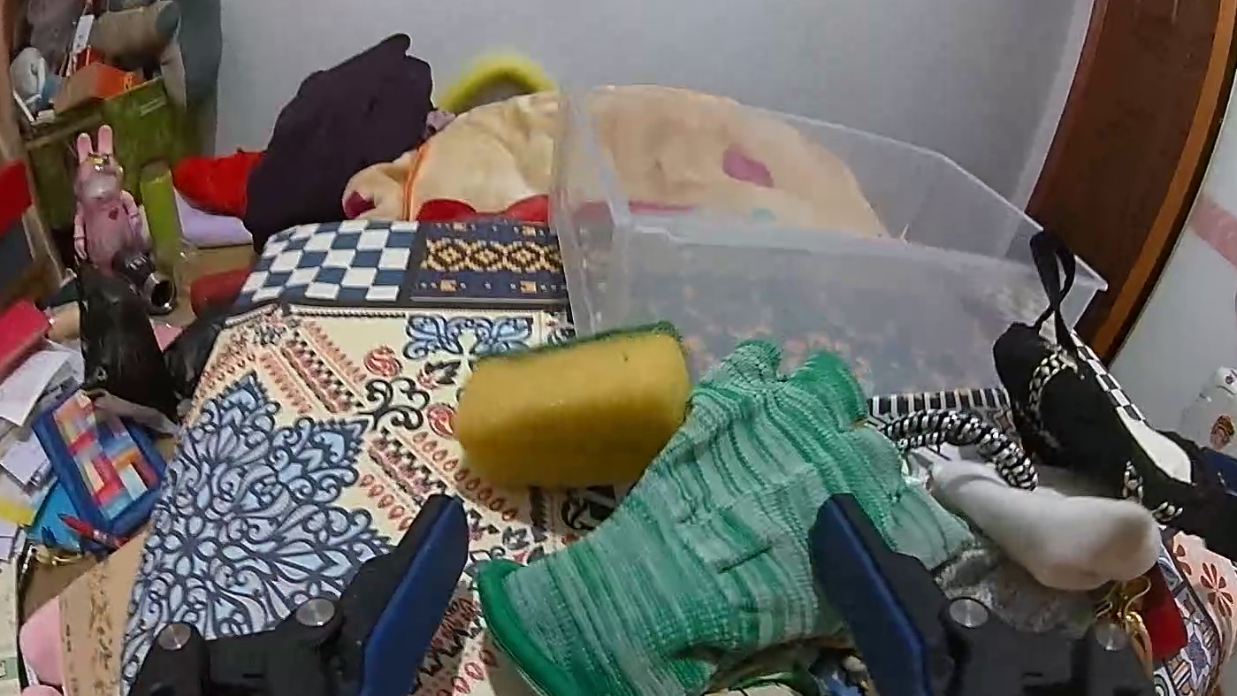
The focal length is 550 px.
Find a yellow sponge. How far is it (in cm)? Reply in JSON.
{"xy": [581, 413], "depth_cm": 12.6}
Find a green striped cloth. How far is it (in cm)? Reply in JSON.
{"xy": [621, 629], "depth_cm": 9.4}
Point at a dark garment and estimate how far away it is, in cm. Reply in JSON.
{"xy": [360, 113], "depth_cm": 65.8}
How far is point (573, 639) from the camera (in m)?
0.10
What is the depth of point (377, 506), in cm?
14.3
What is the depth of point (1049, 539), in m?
0.10
